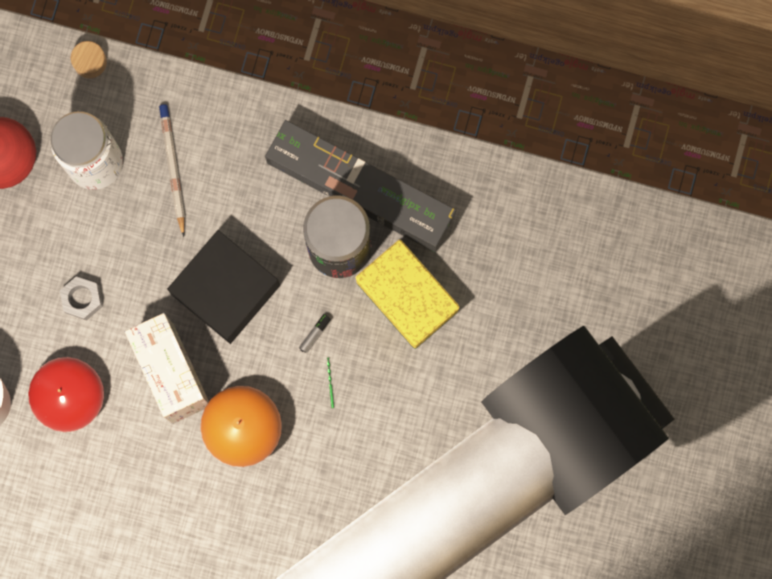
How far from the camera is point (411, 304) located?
210.8 centimetres

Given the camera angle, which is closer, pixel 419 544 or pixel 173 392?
pixel 419 544

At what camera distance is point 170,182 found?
2160 millimetres

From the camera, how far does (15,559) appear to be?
6.921 ft

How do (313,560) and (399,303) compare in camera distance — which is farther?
(399,303)

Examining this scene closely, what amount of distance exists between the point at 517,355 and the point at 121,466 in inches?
16.75

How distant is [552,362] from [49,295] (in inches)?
34.05

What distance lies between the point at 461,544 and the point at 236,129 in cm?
84.6

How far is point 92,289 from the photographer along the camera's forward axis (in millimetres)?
2128

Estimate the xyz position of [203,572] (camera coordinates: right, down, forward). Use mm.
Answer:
(-187, 289, 2107)

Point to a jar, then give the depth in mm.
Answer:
(86, 150), 2048 mm

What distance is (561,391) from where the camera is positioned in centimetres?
141.8

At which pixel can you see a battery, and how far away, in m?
[314,333], 2.131 m

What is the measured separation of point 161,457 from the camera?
2.124 metres

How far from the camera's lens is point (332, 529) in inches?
83.18

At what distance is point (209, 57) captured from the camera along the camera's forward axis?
3.049 m

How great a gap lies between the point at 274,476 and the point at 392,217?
293 millimetres

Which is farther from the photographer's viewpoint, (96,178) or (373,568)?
(96,178)

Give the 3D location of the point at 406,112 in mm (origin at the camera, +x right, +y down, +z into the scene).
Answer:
(30, -260, 3036)
